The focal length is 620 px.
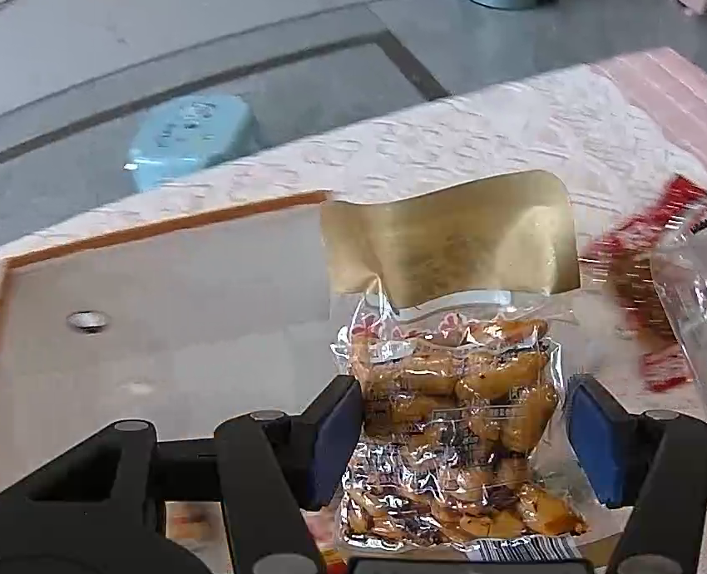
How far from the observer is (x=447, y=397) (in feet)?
0.464

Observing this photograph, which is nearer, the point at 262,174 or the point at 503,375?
the point at 503,375

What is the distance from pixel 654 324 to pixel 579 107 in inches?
10.64

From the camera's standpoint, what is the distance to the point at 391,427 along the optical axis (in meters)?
0.145

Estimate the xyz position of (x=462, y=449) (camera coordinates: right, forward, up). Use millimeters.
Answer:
(24, 139, -38)

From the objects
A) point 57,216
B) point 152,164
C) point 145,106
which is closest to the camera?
point 152,164

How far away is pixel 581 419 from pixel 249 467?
0.071m

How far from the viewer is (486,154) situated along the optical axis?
0.523 metres

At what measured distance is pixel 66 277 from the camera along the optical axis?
0.350 metres

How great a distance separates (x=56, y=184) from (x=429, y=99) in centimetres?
84.7

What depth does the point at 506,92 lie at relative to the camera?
23.02 inches

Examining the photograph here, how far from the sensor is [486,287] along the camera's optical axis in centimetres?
15.1

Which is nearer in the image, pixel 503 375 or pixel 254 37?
pixel 503 375

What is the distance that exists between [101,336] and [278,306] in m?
0.124

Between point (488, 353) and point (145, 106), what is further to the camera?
point (145, 106)

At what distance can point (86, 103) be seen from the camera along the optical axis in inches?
57.13

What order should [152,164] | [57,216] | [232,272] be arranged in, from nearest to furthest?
[232,272], [152,164], [57,216]

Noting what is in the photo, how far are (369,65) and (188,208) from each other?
1.019 meters

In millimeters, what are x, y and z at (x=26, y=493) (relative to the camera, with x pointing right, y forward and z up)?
(-48, 77, -30)

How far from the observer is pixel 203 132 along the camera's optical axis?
3.377ft

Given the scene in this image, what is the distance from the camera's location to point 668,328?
375 mm

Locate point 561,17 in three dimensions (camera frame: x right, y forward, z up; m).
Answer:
(0.547, 1.510, 0.736)

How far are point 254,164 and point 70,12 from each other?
46.93 inches
